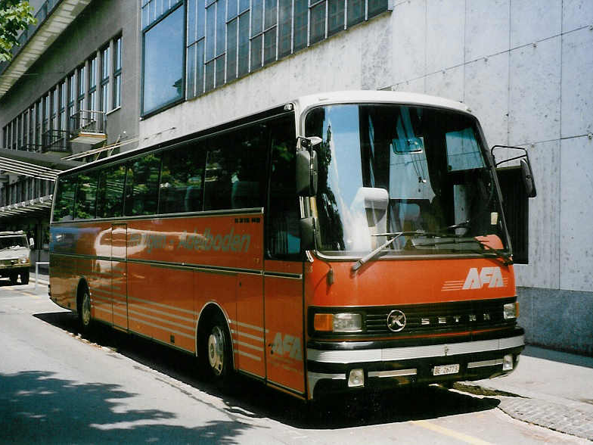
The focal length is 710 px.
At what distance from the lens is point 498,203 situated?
7.24m

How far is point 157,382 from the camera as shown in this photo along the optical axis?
873 cm

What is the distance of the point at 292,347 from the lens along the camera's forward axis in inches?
264

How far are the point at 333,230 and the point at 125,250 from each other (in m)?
5.77

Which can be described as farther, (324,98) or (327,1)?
(327,1)

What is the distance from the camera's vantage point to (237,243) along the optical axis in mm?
7838

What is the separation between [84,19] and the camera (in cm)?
3616

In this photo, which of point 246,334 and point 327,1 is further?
point 327,1

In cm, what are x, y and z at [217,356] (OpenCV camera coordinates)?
(-93, 159, 833)

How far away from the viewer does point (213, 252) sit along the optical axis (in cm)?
838

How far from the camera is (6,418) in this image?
6.67 meters

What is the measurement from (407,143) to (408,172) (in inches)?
12.7

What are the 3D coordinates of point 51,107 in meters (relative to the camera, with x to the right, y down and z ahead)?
(-15.16, -7.15, 43.47)

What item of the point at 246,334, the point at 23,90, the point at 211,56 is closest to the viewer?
the point at 246,334

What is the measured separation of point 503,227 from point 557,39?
4.87m

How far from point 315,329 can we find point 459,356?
140 cm

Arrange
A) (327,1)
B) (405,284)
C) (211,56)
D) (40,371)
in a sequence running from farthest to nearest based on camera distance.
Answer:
(211,56) > (327,1) > (40,371) > (405,284)

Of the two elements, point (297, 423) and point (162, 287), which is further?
point (162, 287)

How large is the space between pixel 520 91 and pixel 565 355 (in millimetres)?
4167

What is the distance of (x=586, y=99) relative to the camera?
1031 centimetres

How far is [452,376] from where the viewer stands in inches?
259

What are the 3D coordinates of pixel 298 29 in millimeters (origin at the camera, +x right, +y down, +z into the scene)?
(46, -4825, 17725)

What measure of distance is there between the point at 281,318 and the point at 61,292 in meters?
9.49
